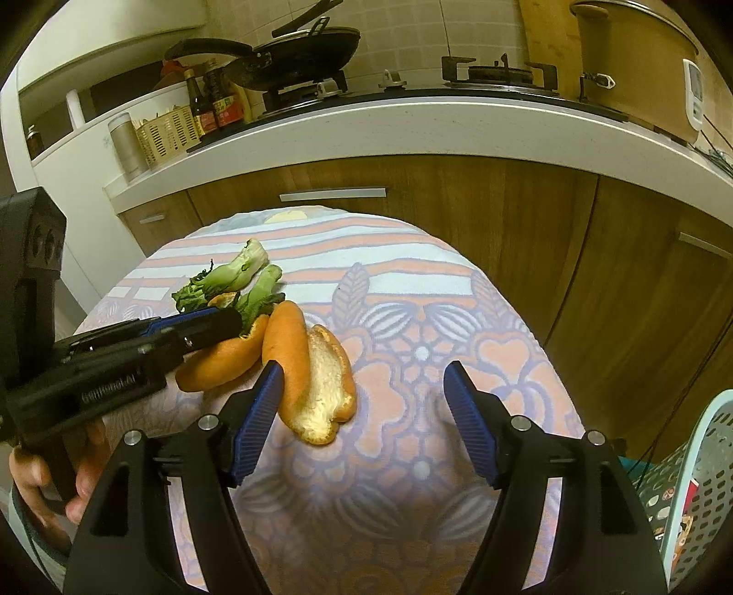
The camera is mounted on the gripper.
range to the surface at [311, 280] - 219mm
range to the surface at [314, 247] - 249mm
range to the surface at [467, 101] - 194mm
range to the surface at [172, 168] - 354mm
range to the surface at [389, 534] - 91mm
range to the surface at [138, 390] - 76mm
